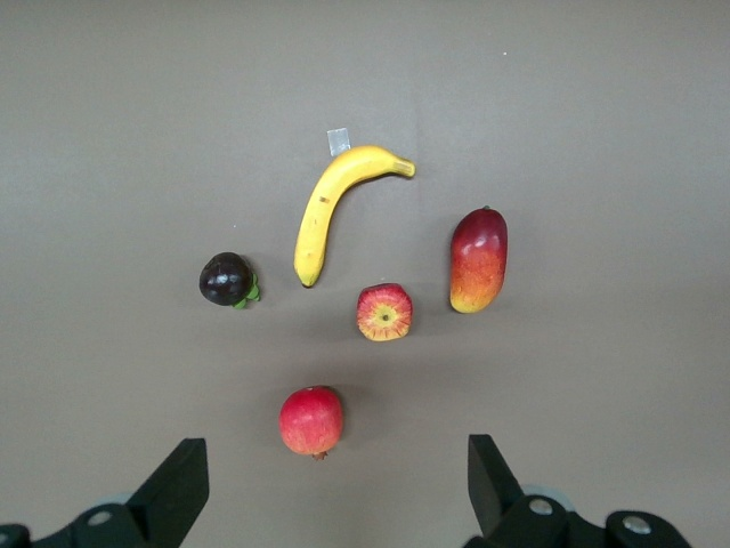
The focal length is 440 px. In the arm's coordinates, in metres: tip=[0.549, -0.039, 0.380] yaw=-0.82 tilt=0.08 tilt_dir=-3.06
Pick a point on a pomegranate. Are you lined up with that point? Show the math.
Pomegranate: at (311, 418)
Going straight down, the gripper lands at: (374, 289)
Gap right in the picture ≈ -0.075 m
Gap up in the picture ≈ -0.148 m
Picture right, in the arm's axes = (cos(yaw), sin(yaw)) = (cos(-0.82), sin(-0.82)) = (0.682, -0.731)
Picture up, in the arm's axes = (-sin(yaw), cos(yaw)) = (0.731, 0.682)
Move = gap right × picture right + gap up × picture up = -0.075 × (0.682, -0.731) + (-0.148) × (0.731, 0.682) = (-0.159, -0.046) m
Goal = tip + move = (0.549, -0.039) + (-0.159, -0.046) = (0.390, -0.085) m
Length of the move = √((-0.159)² + (-0.046)²) = 0.166 m
Lined up (within 0.02 m)? 0.166 ≥ 0.02, so no
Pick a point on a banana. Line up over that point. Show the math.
Banana: at (330, 206)
Going straight down, the gripper lands at: (374, 289)
Gap right in the picture ≈ -0.049 m
Gap up in the picture ≈ 0.095 m
Picture right, in the arm's axes = (cos(yaw), sin(yaw)) = (cos(-0.82), sin(-0.82)) = (0.682, -0.731)
Picture up, in the arm's axes = (-sin(yaw), cos(yaw)) = (0.731, 0.682)
Move = gap right × picture right + gap up × picture up = -0.049 × (0.682, -0.731) + 0.095 × (0.731, 0.682) = (0.036, 0.101) m
Goal = tip + move = (0.549, -0.039) + (0.036, 0.101) = (0.585, 0.062) m
Length of the move = √(0.036² + 0.101²) = 0.107 m
Lined up already (within 0.02 m)? 0.107 ≥ 0.02, so no
